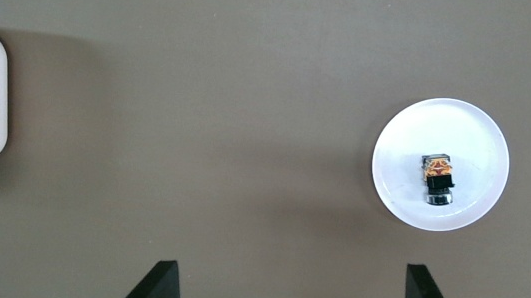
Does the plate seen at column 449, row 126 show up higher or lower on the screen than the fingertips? The plate seen at column 449, row 126 is higher in the photo.
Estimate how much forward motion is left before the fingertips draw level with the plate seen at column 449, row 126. Close to 37.0 cm.
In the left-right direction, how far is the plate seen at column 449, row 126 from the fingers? Estimate: 19.0 cm to the right.
